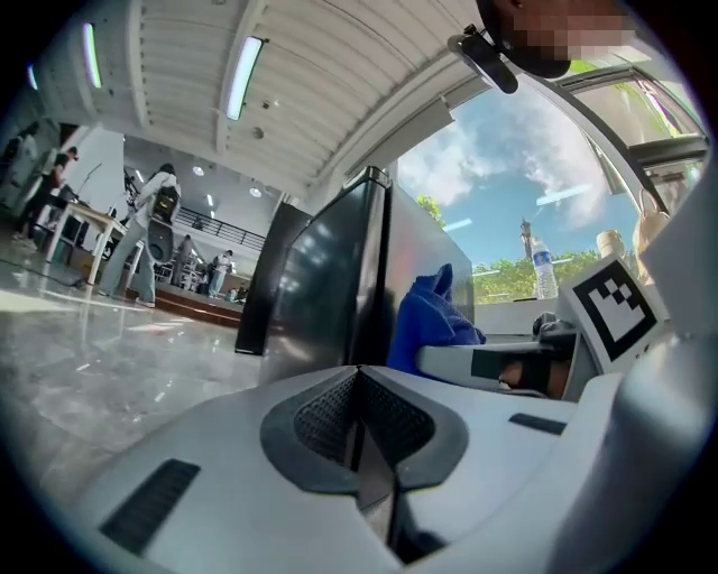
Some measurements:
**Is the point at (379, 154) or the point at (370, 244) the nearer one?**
the point at (370, 244)

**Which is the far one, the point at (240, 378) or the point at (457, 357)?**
the point at (240, 378)

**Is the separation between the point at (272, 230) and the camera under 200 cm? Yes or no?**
yes

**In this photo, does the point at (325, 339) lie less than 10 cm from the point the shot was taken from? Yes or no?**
no

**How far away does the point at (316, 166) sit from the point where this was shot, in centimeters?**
approx. 273.5 cm

